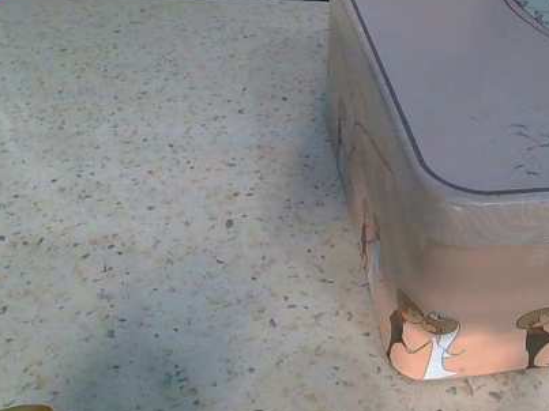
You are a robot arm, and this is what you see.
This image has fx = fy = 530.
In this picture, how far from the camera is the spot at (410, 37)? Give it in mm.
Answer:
182 mm.
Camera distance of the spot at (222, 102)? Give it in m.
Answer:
0.319 m.
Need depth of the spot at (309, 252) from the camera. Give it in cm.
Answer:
22.7 cm.
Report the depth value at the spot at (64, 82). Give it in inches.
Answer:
13.5 in.
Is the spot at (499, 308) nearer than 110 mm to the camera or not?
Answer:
Nope.
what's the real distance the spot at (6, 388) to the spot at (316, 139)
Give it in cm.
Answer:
18.3 cm.
